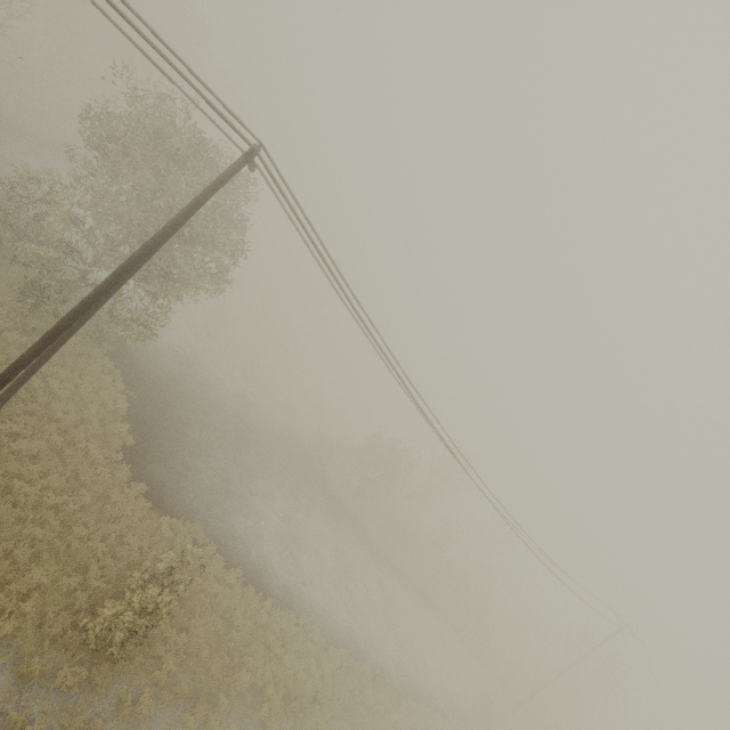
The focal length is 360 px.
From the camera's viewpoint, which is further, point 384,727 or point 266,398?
point 266,398

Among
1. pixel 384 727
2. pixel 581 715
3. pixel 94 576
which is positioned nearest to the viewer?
pixel 94 576

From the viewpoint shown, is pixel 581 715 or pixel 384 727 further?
pixel 581 715

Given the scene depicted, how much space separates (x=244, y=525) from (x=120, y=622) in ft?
32.7

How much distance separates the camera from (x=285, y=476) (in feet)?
85.0

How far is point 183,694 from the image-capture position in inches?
438

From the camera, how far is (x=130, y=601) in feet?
33.9

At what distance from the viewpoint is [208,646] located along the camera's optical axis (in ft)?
43.1

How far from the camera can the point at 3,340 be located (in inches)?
560

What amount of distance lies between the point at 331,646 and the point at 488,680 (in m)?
22.9

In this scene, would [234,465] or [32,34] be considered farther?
[32,34]

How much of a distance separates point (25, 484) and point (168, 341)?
1507 cm

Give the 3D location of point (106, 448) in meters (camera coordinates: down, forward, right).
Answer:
(3.32, 14.47, -10.24)

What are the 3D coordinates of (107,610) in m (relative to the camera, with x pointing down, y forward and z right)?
(6.56, 9.74, -6.87)

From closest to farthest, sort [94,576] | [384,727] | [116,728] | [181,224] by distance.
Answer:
[181,224], [116,728], [94,576], [384,727]

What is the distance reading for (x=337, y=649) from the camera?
17.9 m

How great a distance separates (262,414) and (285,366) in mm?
14678

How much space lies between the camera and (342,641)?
19.3 metres

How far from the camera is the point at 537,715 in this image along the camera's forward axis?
102ft

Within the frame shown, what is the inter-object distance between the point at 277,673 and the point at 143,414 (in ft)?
42.3
